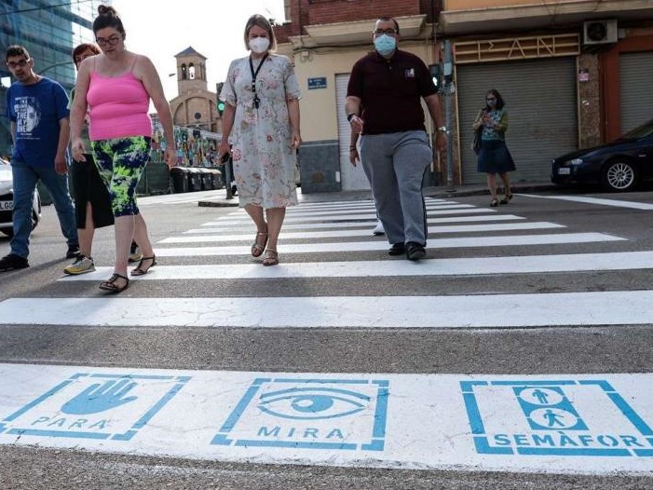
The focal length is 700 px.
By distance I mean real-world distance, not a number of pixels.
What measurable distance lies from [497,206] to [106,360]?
844 cm

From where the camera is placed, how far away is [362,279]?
457 cm

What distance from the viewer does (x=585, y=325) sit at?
10.6ft

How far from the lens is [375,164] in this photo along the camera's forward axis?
5.55 metres

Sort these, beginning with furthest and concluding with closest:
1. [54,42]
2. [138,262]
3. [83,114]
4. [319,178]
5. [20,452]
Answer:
[54,42], [319,178], [138,262], [83,114], [20,452]

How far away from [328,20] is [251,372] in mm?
17874

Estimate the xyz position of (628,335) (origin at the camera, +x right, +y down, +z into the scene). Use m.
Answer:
(1.28, 0.39, 3.04)

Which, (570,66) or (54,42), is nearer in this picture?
(570,66)

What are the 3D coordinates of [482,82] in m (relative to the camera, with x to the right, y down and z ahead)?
(4.34, -4.53, 19.64)

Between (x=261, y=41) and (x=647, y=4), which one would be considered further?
(x=647, y=4)

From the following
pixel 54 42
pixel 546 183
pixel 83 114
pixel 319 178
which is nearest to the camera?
pixel 83 114

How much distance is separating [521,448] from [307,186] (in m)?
18.7

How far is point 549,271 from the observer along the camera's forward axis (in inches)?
179

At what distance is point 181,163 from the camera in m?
51.6

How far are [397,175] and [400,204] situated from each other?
0.34 m

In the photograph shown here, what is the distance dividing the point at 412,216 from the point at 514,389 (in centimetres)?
287

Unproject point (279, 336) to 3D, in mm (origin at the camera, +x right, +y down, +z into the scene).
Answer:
(-217, 425, 3214)

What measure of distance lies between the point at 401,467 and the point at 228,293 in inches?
99.8

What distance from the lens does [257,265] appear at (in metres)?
5.35

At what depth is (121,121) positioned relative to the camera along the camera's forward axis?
4569 millimetres

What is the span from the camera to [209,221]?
10.3 metres

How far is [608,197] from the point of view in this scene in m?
11.7

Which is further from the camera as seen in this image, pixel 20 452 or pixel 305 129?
pixel 305 129
